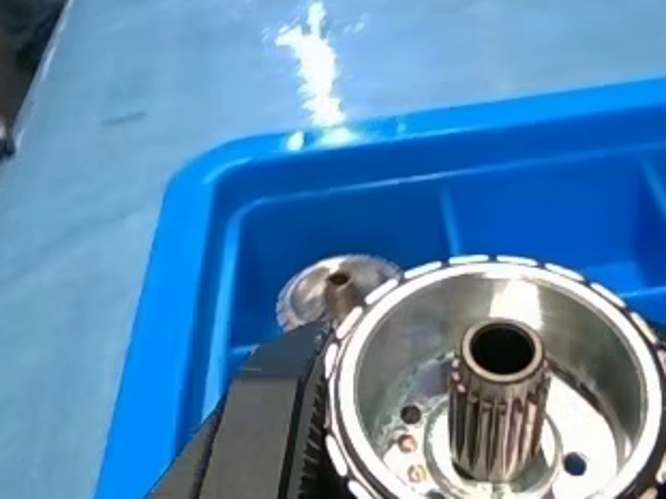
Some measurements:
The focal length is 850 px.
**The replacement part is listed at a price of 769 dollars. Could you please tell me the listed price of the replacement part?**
769 dollars

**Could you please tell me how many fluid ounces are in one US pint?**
16 US fluid ounces

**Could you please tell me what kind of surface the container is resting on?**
It is resting on a smooth, slightly shiny, pale blue-grey surface that looks like a tabletop.

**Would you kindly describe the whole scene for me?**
A bright blue plastic tray with compartments sits on a pale, glossy surface. A round, hollow metal part with a splined central shaft is in the foreground, next to a dark gripper finger. Behind them, a smaller metal disc with a central hub sits in the tray.

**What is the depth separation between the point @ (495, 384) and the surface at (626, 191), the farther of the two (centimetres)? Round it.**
15cm.

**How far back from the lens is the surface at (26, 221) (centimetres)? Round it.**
34cm.

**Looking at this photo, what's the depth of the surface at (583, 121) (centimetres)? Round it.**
22cm.

